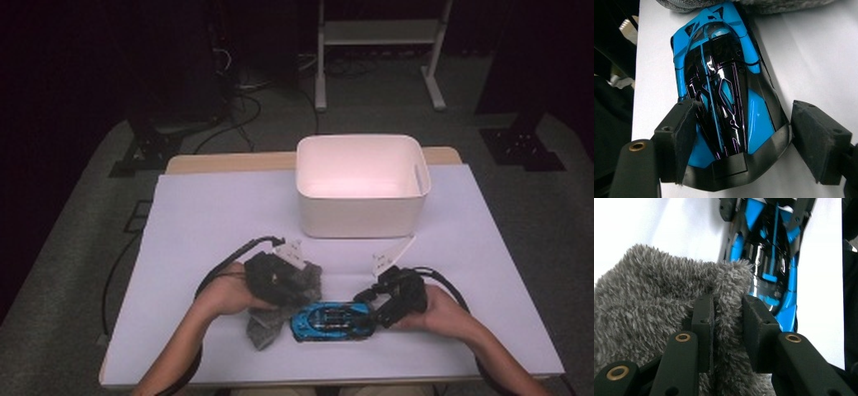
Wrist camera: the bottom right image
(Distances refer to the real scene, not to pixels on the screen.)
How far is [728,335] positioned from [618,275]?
9.0cm

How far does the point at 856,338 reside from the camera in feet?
0.818

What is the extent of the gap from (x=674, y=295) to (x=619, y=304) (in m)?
0.037

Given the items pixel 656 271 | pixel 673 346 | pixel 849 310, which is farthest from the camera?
pixel 849 310

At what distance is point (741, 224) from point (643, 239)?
3.68 inches

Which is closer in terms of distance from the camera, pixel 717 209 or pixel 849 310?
pixel 717 209

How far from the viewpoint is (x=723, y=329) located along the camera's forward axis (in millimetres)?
94

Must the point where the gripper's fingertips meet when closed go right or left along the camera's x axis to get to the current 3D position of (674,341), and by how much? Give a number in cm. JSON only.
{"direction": "left", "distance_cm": 1.9}

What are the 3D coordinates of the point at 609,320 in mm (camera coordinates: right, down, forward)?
(-72, 15, 105)

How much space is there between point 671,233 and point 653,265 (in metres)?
0.064

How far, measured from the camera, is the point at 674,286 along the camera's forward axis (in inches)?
4.93

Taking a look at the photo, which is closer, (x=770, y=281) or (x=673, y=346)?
(x=673, y=346)

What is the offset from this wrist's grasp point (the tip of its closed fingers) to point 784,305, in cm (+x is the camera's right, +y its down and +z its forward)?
(4.5, -0.1, 3.0)

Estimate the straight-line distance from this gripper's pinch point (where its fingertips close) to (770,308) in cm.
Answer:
4.5

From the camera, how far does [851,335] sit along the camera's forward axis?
0.827 ft

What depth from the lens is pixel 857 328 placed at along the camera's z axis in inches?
10.03

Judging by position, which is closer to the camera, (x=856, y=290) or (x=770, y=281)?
(x=770, y=281)

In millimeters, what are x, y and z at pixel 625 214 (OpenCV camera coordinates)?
(-100, -82, 170)

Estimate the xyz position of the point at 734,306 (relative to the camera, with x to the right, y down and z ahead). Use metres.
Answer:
(0.004, 0.005, 0.099)

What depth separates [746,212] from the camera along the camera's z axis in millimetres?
158

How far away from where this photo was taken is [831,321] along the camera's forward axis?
0.180 metres

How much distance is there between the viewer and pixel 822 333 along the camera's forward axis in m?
0.175

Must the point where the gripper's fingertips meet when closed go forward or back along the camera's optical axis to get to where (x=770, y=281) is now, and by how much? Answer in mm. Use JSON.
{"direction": "forward", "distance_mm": 33}

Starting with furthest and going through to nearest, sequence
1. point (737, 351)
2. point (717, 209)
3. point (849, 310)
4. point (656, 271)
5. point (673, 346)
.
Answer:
1. point (849, 310)
2. point (717, 209)
3. point (656, 271)
4. point (737, 351)
5. point (673, 346)

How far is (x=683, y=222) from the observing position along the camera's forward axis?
0.180 m
